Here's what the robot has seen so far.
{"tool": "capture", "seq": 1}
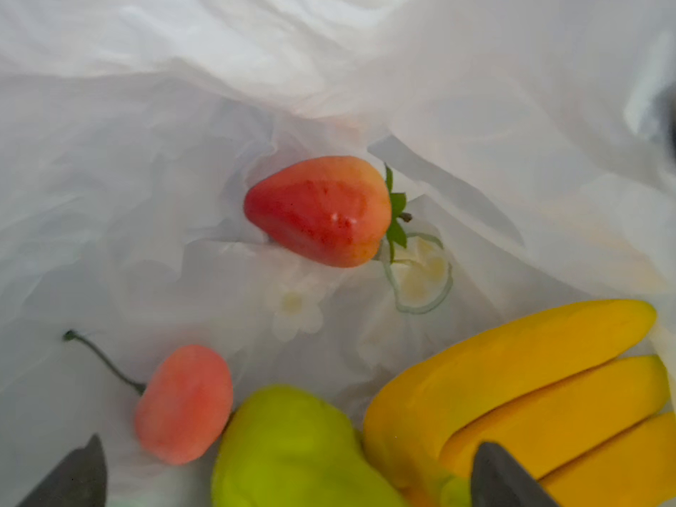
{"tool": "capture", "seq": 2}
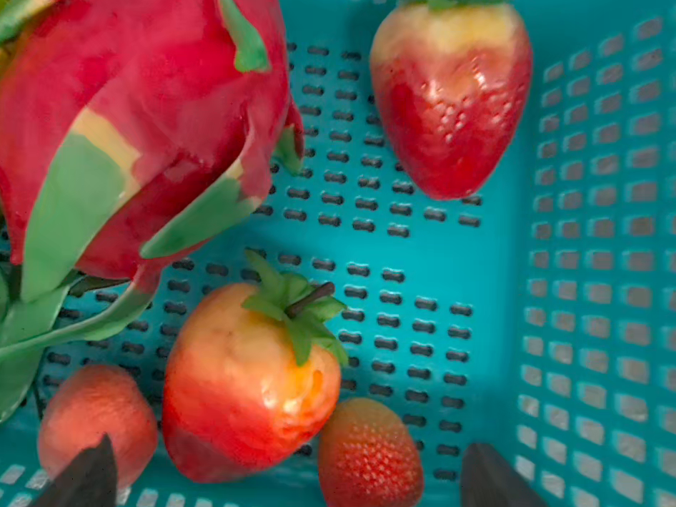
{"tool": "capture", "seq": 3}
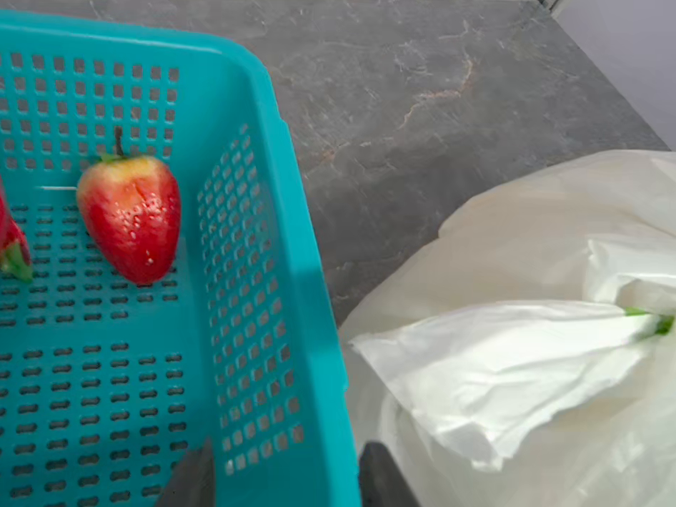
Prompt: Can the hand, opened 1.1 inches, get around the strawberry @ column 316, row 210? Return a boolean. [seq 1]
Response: false

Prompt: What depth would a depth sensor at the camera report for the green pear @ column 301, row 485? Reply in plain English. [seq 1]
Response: That's 7.1 inches.

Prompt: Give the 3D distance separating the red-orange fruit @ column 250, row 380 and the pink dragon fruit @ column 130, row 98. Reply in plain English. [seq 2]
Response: Roughly 3.7 inches in a straight line.

